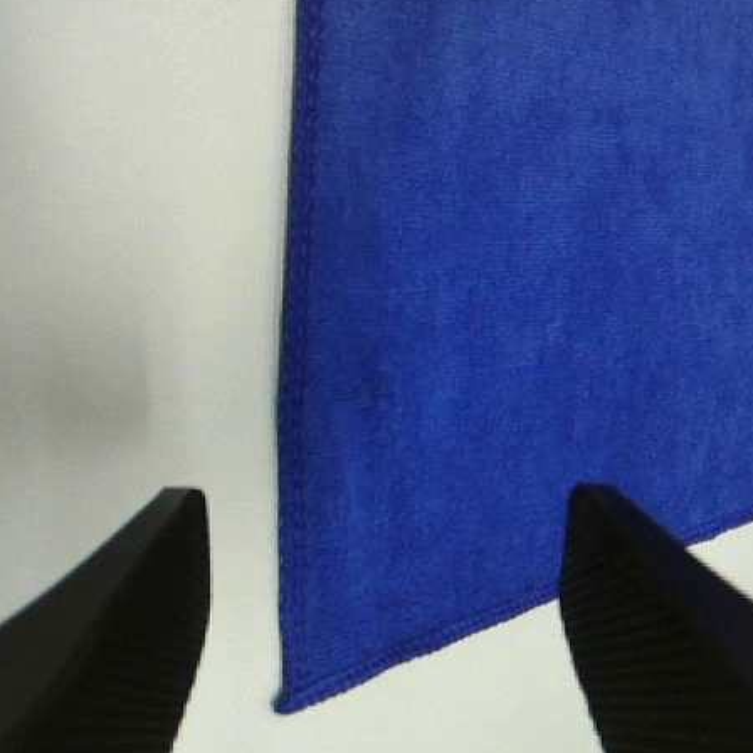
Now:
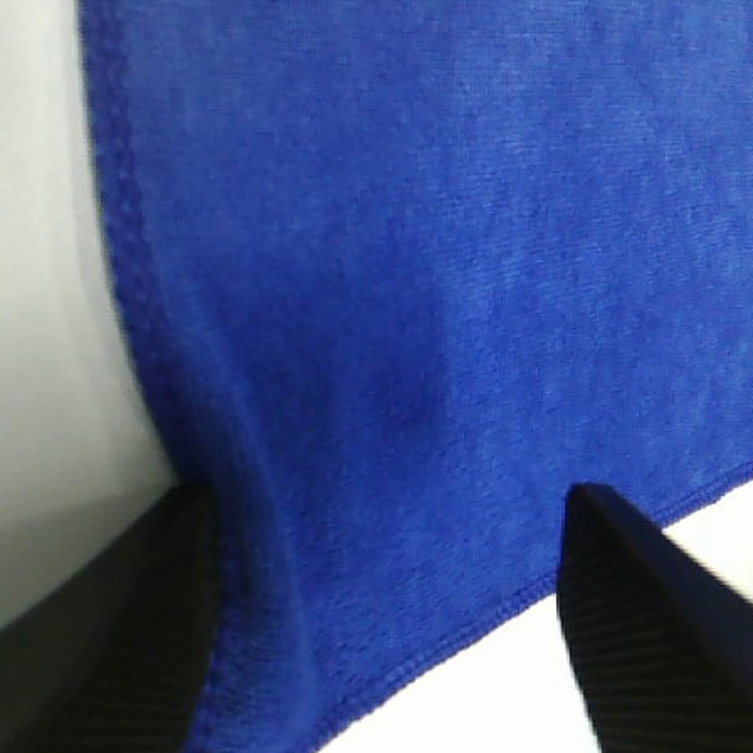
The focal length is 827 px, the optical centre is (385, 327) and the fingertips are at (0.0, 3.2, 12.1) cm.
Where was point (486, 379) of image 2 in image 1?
[531, 413]
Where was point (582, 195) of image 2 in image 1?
[609, 280]
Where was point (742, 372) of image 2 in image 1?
[737, 432]
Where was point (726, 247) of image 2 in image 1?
[725, 328]
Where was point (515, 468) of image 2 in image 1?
[549, 485]
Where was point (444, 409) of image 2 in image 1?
[499, 432]
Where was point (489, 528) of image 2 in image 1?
[528, 530]
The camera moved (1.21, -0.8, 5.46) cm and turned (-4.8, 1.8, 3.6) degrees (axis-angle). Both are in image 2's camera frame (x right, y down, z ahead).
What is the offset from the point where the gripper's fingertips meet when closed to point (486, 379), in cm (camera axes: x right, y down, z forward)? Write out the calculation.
Match in image 1: (531, 413)
Lens distortion: small
Without the rotation = (531, 413) rotated by (4.8, -1.8, -3.6) degrees = (507, 335)
Parallax in y = 335 - 379 = -44 px
Pixels from centre = 335 - 327 = 8 px
Depth = (focal length * move down - pixels from centre * move ahead) / parallax = (827 * (-0.8) - 8 * 5.46) / (-44) = (-661.6 - 43.68) / (-44) = -705.28 / (-44) = 16.0 cm
Right of the camera = (x - centre x) * depth / focal length = (486 - 385) * 16.0 / 827 = 2.0 cm
Down from the camera = (y - centre y) * depth / focal length = (379 - 327) * 16.0 / 827 = 1.0 cm
Offset = (right, down, depth) - fingertips = (2.0, 1.0, 16.0) - (0.0, 3.2, 12.1) = (2.0, -2.2, 3.9) cm
Between the fingers? no
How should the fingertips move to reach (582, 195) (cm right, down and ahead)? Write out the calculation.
Match in image 1: (609, 280)
Lens distortion: small
Without the rotation = (609, 280) rotated by (4.8, -1.8, -3.6) degrees = (578, 197)
Parallax in x = 578 - 582 = -4 px, too small to triangulate
Depth ≈ 17.1 cm
Right of the camera = (x - centre x) * depth / focal length = (582 - 385) * 17.1 / 827 = 4.1 cm
Down from the camera = (y - centre y) * depth / focal length = (195 - 327) * 17.1 / 827 = -2.7 cm
Offset = (right, down, depth) - fingertips = (4.1, -2.7, 17.1) - (0.0, 3.2, 12.1) = (4.1, -5.9, 5.0) cm
Between the fingers? no
